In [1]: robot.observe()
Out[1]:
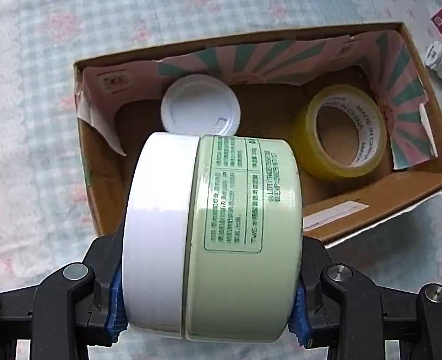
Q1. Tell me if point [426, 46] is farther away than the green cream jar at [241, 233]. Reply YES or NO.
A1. YES

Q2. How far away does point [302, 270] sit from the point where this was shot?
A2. Approximately 8.7 centimetres

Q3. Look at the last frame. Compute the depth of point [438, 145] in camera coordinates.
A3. Approximately 27.5 centimetres

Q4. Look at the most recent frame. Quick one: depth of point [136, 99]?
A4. Approximately 30.4 centimetres

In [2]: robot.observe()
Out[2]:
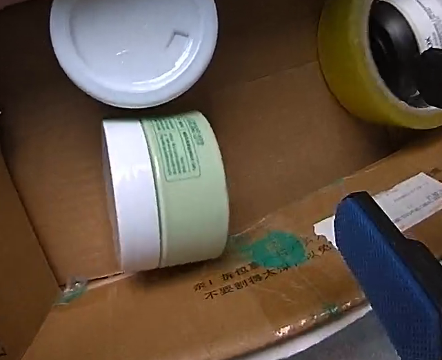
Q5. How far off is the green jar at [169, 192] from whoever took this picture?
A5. Approximately 15.5 centimetres

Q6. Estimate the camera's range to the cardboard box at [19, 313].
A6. Approximately 16.3 centimetres

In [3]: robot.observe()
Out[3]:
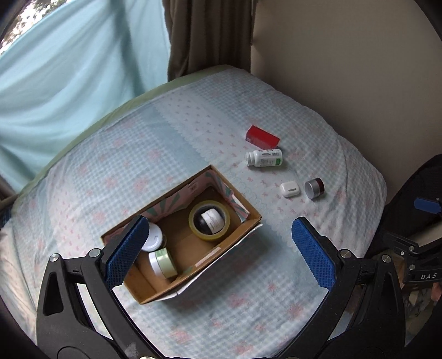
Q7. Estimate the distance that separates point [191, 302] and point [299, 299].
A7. Approximately 26.4 centimetres

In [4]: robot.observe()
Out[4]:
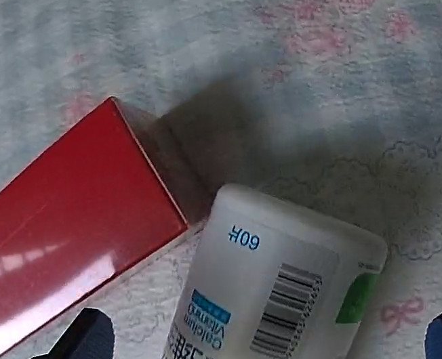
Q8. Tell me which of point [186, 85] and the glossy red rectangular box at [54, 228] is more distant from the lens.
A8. Point [186, 85]

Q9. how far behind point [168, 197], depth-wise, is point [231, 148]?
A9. Approximately 3.4 centimetres

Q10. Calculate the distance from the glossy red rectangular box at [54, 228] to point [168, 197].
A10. Approximately 3.3 centimetres

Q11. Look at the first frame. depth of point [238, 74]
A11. Approximately 30.2 centimetres

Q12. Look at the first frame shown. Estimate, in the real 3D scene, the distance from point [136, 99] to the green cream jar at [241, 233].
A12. Approximately 25.8 centimetres

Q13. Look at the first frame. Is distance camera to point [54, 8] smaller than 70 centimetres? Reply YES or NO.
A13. YES

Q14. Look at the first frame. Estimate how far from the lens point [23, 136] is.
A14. Approximately 29.7 centimetres

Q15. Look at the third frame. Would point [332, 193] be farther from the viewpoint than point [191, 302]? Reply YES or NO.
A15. YES

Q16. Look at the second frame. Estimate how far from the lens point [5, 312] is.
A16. Approximately 15.2 centimetres

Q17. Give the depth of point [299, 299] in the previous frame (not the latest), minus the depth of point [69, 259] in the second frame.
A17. 7.8 centimetres

